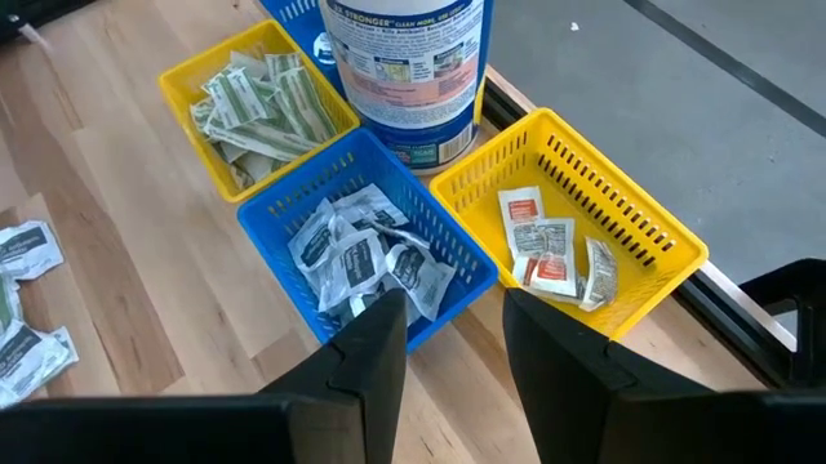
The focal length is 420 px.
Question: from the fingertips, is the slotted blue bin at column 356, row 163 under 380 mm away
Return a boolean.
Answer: True

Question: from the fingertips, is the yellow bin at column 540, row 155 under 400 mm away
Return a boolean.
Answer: True

